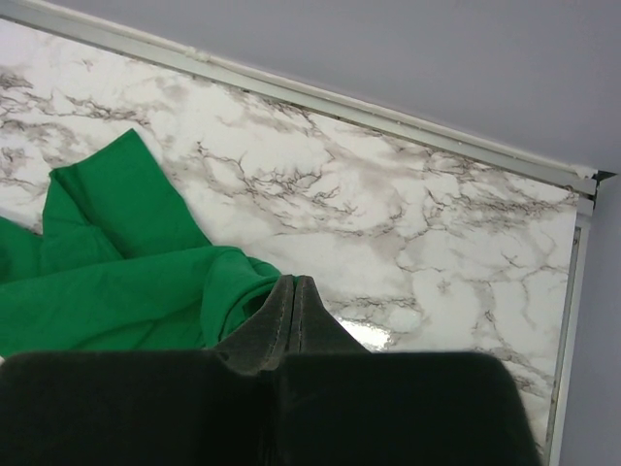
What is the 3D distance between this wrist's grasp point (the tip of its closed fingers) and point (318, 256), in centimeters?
27.7

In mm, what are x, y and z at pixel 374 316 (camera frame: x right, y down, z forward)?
(67, 89, 417)

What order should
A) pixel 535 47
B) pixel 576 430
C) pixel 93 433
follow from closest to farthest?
pixel 93 433
pixel 535 47
pixel 576 430

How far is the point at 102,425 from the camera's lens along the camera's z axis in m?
0.030

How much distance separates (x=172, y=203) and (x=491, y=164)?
15.03 inches

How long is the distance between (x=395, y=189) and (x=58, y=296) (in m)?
0.361

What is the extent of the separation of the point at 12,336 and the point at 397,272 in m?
0.381

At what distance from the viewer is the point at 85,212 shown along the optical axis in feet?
1.322

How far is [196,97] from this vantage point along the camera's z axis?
454 mm

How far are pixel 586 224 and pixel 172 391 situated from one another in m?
0.567

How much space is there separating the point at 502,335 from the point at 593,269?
15.2cm

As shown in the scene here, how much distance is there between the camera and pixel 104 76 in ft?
1.478

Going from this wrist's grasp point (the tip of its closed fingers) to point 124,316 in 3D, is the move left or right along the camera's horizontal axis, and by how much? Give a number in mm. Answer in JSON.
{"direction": "left", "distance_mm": 166}

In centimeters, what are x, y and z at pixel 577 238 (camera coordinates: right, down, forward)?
(32.2, 0.4, 45.8)

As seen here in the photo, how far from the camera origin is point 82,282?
340mm

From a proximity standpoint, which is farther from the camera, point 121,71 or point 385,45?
point 121,71

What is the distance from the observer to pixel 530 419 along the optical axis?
407mm

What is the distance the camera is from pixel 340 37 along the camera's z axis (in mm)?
390

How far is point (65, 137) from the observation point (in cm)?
43.2

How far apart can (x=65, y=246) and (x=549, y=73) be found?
50.3cm

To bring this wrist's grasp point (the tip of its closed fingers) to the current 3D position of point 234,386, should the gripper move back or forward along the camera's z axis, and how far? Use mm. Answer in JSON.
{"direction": "back", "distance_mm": 105}

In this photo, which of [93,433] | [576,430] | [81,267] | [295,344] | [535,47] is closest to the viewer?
[93,433]

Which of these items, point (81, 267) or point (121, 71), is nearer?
point (81, 267)

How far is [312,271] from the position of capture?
42.2 centimetres

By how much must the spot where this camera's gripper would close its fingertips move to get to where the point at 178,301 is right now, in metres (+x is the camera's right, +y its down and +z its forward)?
(-0.118, 0.041, 0.201)

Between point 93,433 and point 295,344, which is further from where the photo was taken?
point 295,344

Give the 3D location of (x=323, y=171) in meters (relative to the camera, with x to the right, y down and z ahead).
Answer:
(0.012, -0.074, 0.447)
